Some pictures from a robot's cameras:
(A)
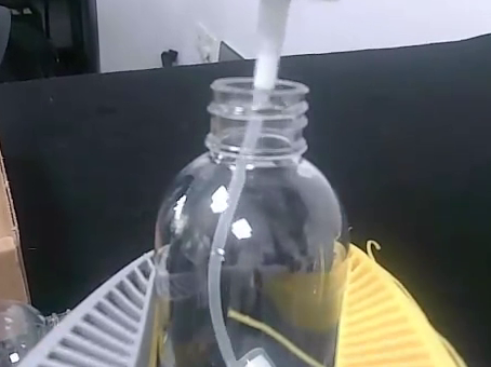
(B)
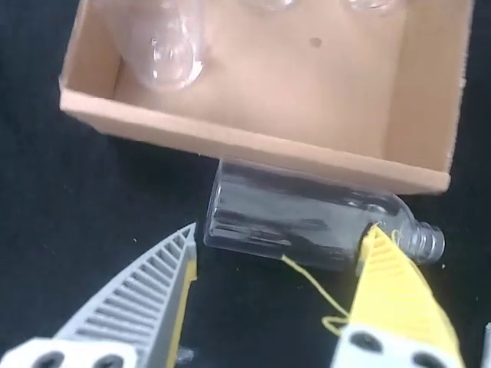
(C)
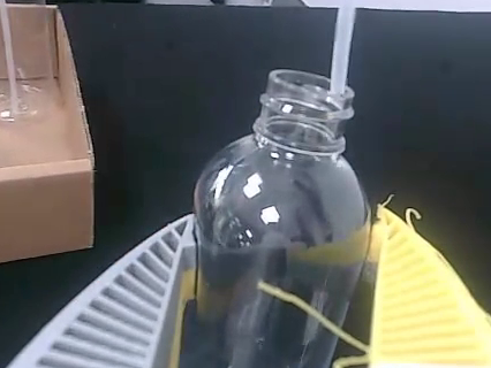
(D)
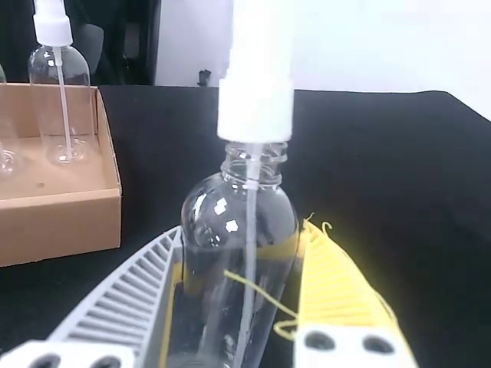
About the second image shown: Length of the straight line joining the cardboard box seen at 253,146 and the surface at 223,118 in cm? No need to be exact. 6
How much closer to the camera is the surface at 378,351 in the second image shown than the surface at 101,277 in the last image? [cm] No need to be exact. 17
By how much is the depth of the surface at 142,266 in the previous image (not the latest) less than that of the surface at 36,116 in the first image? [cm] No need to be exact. 28
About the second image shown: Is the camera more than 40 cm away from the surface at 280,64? no
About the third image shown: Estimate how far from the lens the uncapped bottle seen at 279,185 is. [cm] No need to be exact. 11
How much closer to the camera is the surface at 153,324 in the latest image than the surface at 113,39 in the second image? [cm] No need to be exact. 8
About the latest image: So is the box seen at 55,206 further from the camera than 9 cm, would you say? yes
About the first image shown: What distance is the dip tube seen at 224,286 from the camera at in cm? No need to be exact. 10
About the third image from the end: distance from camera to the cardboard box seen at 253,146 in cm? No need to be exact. 13
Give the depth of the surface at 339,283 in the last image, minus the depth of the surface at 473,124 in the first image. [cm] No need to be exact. -37
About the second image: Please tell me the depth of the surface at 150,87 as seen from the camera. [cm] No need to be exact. 19
